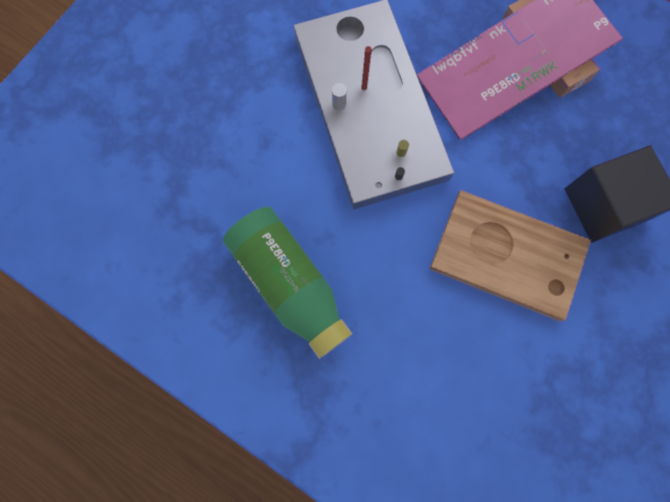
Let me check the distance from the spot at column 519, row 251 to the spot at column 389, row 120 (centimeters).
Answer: 15
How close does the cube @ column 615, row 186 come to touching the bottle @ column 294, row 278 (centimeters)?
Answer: 21
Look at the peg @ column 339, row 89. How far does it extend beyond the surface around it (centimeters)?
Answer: 2
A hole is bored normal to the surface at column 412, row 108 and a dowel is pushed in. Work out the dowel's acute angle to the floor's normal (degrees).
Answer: 0
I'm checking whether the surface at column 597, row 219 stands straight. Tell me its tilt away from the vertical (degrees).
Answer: 0
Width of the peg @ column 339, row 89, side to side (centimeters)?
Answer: 1
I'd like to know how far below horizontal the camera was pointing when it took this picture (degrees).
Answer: 77
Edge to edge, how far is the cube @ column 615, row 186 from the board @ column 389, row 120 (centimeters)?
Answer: 9
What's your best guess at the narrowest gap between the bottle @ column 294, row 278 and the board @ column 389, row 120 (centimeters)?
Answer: 5
